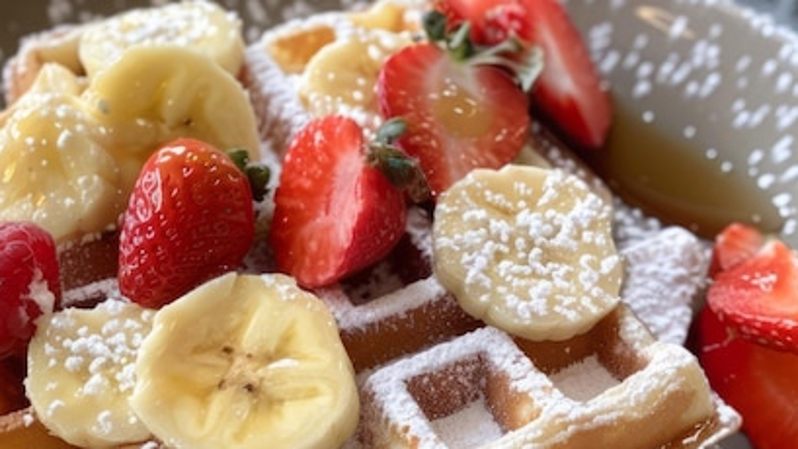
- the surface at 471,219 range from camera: 28.0 cm
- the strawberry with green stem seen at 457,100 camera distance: 30.1 cm
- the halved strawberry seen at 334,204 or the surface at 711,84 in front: the halved strawberry seen at 334,204
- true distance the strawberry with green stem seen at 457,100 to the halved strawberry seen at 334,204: 3.7 cm
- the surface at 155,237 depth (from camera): 26.3 cm
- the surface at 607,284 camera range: 27.8 cm
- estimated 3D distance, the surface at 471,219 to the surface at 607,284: 2.3 cm
